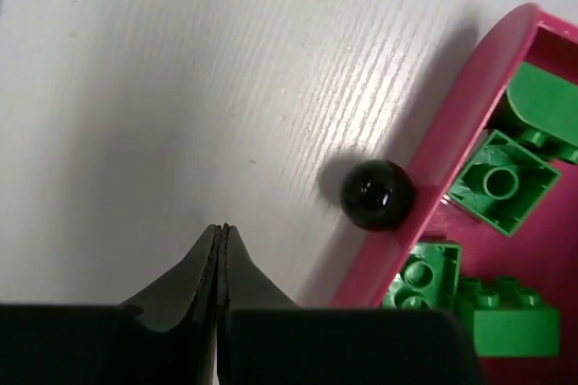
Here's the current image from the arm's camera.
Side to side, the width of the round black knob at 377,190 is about 0.03 meters.
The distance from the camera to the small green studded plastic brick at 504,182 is 0.16 meters.
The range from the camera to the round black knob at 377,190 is 0.16 meters.
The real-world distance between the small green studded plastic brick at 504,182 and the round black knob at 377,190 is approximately 0.05 meters.
